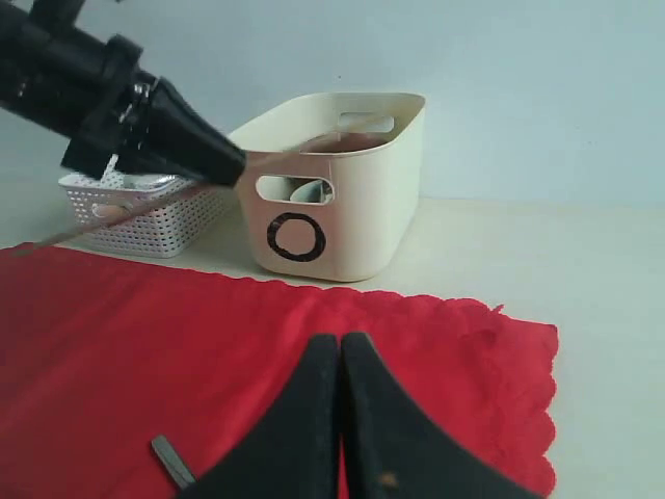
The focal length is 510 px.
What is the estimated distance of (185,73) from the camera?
694mm

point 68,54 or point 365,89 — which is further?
point 365,89

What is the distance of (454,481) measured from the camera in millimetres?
63

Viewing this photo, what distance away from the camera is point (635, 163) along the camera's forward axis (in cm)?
57.7

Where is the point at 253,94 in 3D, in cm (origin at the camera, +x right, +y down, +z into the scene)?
(-10.3, -17.6, 67.9)

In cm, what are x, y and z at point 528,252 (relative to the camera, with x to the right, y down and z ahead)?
(20.4, 2.5, 53.2)

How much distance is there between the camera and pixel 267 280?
525 mm

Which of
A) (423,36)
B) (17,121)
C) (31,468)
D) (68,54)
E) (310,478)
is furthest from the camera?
(17,121)

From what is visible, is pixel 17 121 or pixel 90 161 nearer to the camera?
pixel 90 161

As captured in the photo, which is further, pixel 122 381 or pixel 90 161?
pixel 122 381

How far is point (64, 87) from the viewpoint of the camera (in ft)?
0.908

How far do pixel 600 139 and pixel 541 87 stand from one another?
0.290 feet

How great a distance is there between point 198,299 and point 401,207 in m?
0.223

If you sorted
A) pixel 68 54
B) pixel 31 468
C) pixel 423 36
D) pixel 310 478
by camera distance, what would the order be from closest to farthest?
1. pixel 310 478
2. pixel 68 54
3. pixel 31 468
4. pixel 423 36

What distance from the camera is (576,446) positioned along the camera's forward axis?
0.323 metres

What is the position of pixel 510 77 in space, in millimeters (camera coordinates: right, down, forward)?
(199, -166, 572)

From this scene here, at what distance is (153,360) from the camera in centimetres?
42.2

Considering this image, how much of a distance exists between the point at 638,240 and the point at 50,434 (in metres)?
0.557

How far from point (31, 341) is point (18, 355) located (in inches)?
0.74

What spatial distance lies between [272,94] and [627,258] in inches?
17.74

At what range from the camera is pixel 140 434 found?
35.3 centimetres

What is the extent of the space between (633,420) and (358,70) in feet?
1.491

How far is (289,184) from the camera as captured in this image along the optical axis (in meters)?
0.492
